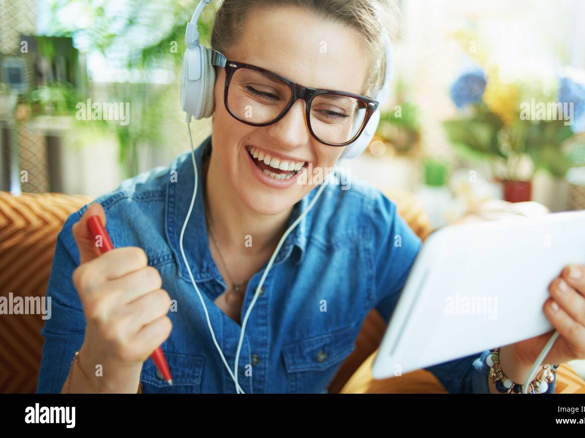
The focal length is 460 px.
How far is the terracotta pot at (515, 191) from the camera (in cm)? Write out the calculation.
Edge pixels: (502, 191), (532, 191)
Actual span ~ 9.8 cm
Span in the image = 532 - 502 = 30 px
Distance from the camera = focal length * actual span / span in the image = 460 * 9.8 / 30 = 150.3 cm
